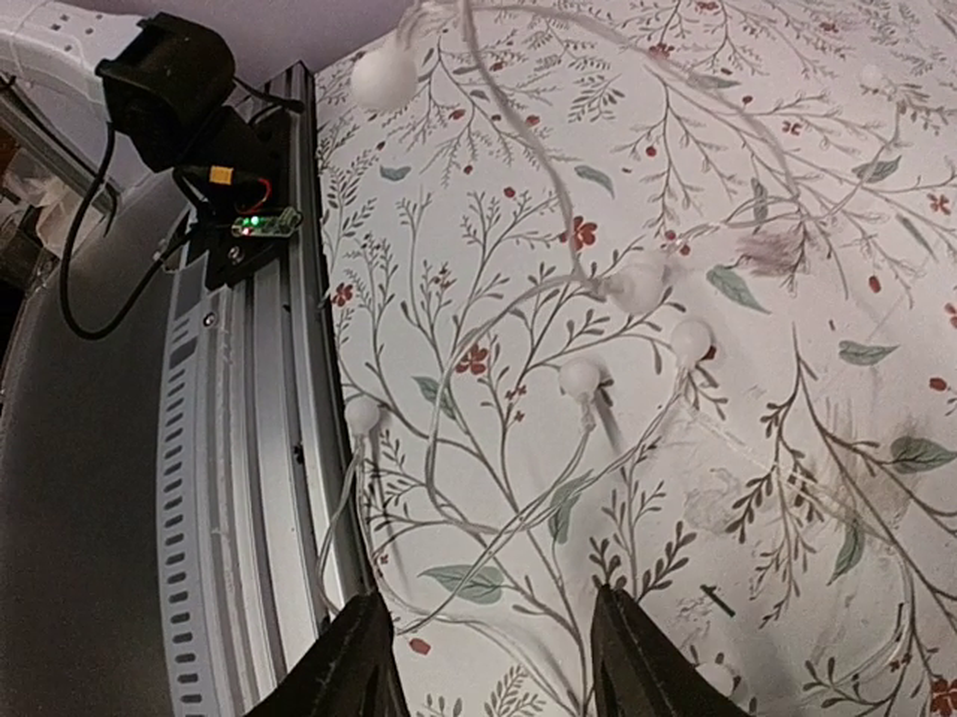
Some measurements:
**Question:** What gripper opening do I need for the white ball near x=579, y=377?
**Answer:** 1.6 centimeters

**Question:** From the camera, how far is the white ball near x=579, y=377?
**Answer:** 19.9 centimeters

**Question:** What's the spatial distance between the small white bulb near x=693, y=335 and the white ball near x=579, y=377?
**Answer:** 4.8 centimeters

